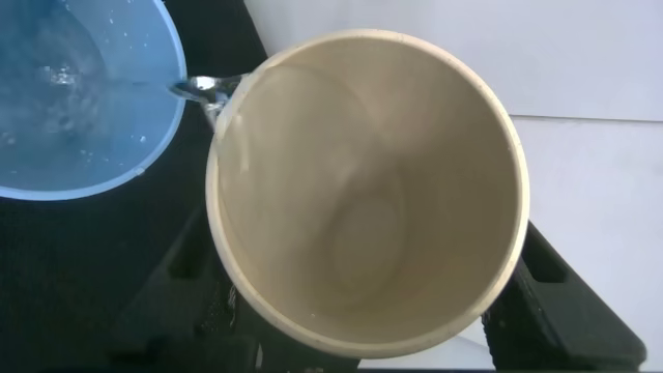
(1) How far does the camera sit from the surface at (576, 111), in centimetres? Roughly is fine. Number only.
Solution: 24
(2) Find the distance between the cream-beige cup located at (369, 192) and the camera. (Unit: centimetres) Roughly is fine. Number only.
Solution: 12
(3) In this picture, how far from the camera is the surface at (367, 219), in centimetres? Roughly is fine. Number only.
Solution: 12
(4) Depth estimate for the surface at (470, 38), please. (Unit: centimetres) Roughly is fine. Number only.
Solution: 24
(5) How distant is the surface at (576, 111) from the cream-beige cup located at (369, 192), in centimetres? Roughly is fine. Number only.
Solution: 21
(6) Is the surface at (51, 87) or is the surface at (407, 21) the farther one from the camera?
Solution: surface at (407, 21)
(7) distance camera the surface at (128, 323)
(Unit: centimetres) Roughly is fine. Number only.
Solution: 7
